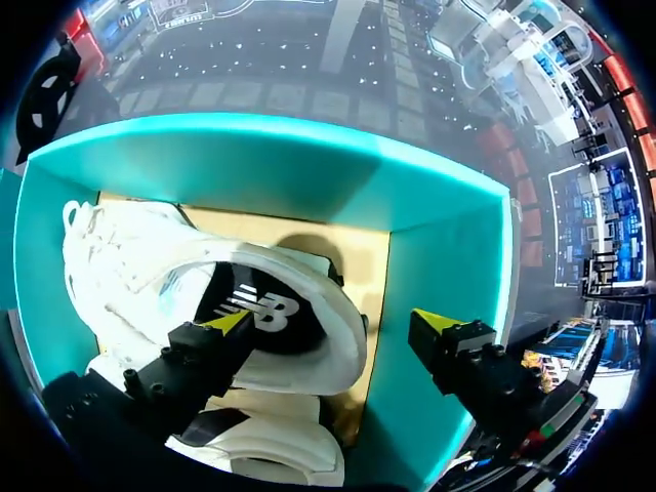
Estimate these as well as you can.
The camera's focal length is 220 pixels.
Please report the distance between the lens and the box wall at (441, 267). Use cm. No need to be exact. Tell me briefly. The camera sees the box wall at (441, 267) at a depth of 13 cm.
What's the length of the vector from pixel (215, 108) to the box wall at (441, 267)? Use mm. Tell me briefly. The Euclidean distance from pixel (215, 108) to the box wall at (441, 267) measures 273 mm.
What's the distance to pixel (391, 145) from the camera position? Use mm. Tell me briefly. In camera coordinates, pixel (391, 145) has a depth of 70 mm.
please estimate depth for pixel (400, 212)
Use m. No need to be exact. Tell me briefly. Pixel (400, 212) appears at a camera distance of 0.14 m.
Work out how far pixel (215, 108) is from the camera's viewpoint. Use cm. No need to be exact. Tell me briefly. Relative to the camera, pixel (215, 108) sits at a depth of 19 cm.
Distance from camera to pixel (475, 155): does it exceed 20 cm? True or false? True.
